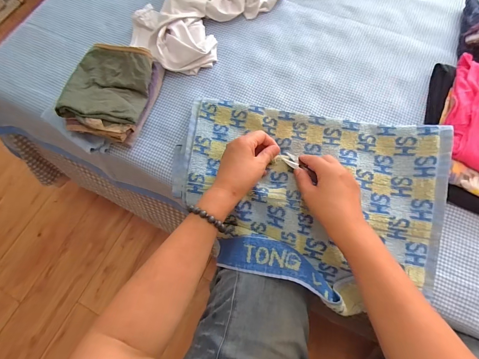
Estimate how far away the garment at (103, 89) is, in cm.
42.8
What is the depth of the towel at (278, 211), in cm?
40.8
